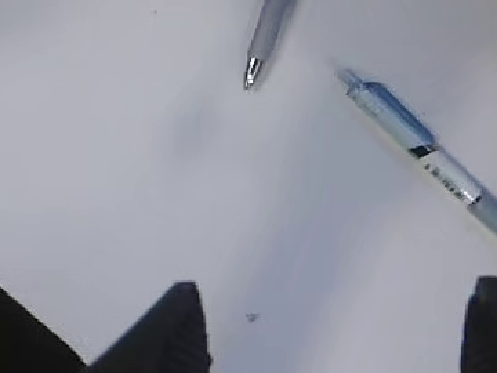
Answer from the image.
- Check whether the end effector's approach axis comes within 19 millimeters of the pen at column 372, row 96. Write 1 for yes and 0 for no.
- 0
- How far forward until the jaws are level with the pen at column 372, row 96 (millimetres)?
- 219 millimeters
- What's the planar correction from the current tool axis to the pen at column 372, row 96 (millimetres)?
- right 25 millimeters, then down 39 millimeters
